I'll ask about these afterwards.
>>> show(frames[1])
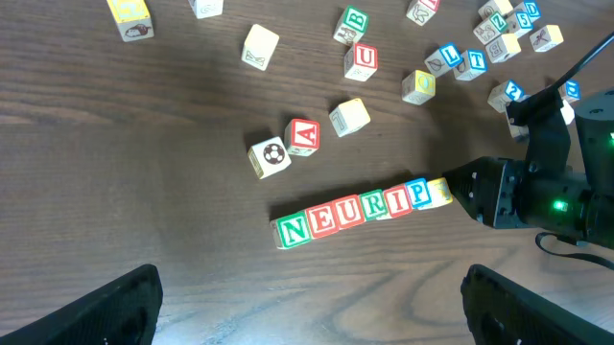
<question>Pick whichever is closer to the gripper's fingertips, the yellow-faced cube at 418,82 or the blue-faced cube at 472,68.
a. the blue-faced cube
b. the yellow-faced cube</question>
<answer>b. the yellow-faced cube</answer>
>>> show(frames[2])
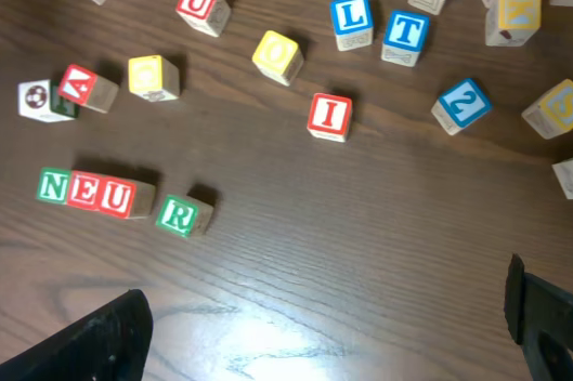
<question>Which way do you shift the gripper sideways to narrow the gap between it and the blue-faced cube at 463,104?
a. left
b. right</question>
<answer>b. right</answer>
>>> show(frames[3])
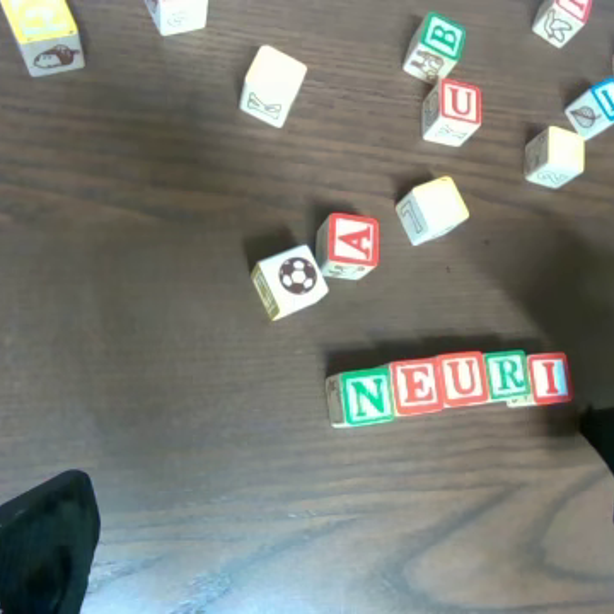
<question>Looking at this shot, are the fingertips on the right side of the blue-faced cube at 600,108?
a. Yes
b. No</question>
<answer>b. No</answer>
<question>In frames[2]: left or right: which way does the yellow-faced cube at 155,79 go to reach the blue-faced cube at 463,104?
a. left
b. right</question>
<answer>b. right</answer>
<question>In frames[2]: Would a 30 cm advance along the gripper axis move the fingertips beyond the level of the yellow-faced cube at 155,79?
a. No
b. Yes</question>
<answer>b. Yes</answer>
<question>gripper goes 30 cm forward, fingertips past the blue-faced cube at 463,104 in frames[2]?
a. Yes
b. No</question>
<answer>a. Yes</answer>
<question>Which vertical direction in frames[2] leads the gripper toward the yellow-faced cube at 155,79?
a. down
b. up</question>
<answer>b. up</answer>
